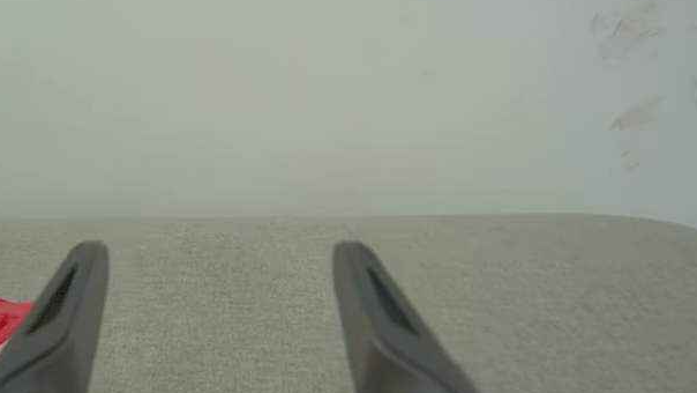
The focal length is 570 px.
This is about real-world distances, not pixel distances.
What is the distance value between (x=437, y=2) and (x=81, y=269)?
53.0 cm

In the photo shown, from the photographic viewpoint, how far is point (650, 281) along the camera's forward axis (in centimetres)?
39.0

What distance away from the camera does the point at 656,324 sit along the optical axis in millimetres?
348

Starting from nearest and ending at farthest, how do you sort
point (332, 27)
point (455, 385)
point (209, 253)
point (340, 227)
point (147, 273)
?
point (455, 385) < point (147, 273) < point (209, 253) < point (340, 227) < point (332, 27)

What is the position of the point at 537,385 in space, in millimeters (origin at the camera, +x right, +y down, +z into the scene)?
(88, 91, 291)

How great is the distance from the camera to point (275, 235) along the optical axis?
41.4 centimetres

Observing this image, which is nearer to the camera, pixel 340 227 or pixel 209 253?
pixel 209 253

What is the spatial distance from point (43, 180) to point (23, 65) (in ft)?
0.429

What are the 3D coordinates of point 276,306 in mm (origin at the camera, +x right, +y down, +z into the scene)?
(-41, 64, 322)

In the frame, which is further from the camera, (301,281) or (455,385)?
(301,281)

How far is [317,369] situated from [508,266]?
0.167 metres

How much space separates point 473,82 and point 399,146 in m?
0.092

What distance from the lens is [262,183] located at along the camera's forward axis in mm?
619

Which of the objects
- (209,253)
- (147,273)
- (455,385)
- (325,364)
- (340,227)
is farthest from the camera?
(340,227)

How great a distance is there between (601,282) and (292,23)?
348mm

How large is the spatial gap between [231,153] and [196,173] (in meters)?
0.046

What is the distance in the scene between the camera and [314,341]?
0.297 m

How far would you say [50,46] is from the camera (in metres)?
0.530

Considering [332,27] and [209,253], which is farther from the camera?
[332,27]

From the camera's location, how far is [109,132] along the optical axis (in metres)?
0.573

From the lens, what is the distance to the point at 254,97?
57.9cm

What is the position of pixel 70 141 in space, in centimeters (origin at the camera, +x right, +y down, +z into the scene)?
(-30.0, -6.2, 57.0)

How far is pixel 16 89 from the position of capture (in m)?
0.541
